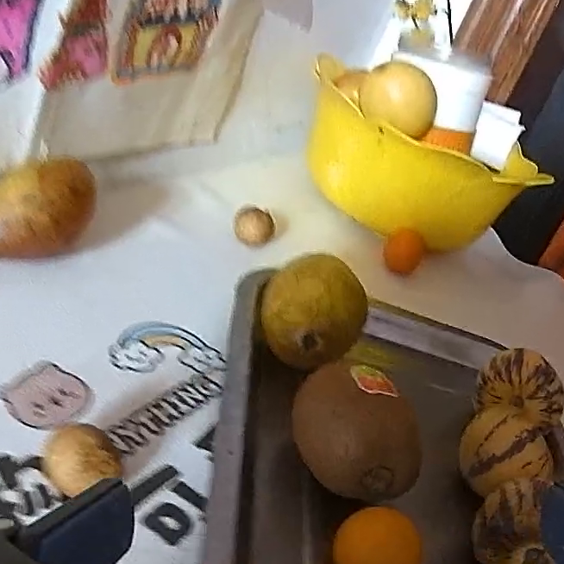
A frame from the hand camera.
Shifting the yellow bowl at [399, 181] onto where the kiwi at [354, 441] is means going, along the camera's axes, 39 mm to the left, 151 mm down and 209 mm back.
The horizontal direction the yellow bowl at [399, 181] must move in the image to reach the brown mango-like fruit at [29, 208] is left.
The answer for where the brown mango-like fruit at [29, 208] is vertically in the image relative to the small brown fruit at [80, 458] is up.
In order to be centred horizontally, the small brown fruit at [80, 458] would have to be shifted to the right.
